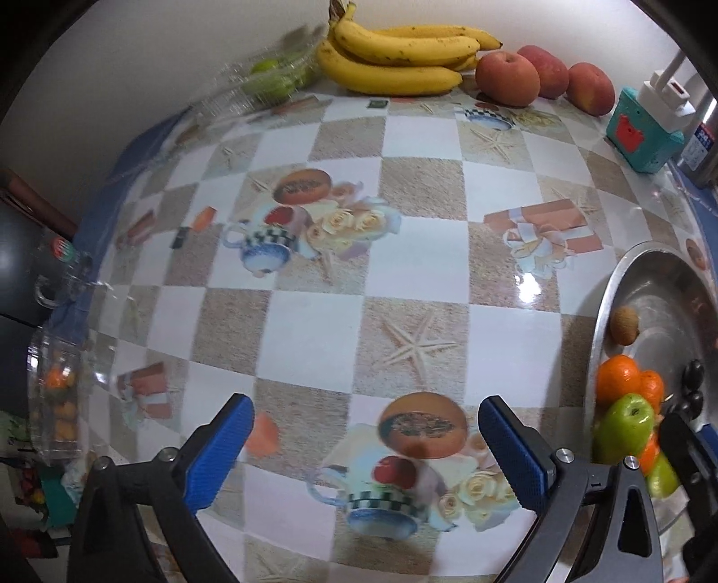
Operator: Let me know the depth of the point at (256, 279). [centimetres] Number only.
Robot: 19.0
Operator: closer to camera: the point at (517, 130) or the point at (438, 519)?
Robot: point at (438, 519)
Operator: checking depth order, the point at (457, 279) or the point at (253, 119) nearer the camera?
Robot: point at (457, 279)
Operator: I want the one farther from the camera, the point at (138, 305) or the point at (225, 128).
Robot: point at (225, 128)
